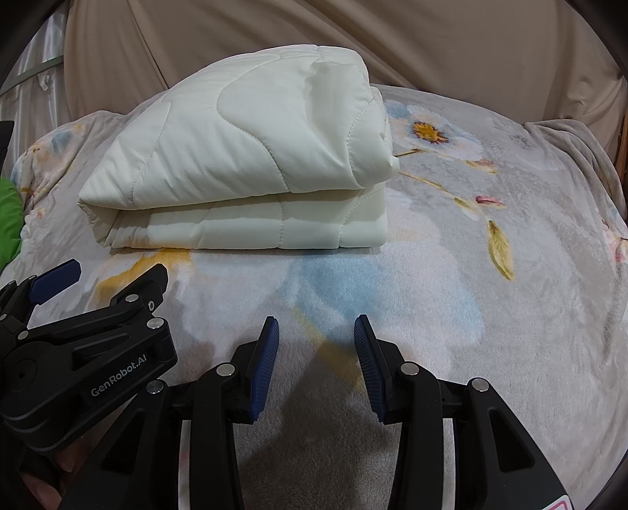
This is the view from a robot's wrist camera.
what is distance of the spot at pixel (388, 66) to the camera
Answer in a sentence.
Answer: The spot at pixel (388, 66) lies at roughly 37 cm from the camera.
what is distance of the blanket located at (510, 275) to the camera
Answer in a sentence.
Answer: The blanket located at (510, 275) lies at roughly 15 cm from the camera.
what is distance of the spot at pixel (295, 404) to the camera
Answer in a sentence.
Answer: The spot at pixel (295, 404) lies at roughly 10 cm from the camera.
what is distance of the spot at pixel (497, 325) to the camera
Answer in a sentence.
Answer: The spot at pixel (497, 325) lies at roughly 12 cm from the camera.
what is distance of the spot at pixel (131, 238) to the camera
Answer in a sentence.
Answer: The spot at pixel (131, 238) lies at roughly 16 cm from the camera.
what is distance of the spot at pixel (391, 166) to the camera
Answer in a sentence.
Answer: The spot at pixel (391, 166) lies at roughly 11 cm from the camera.
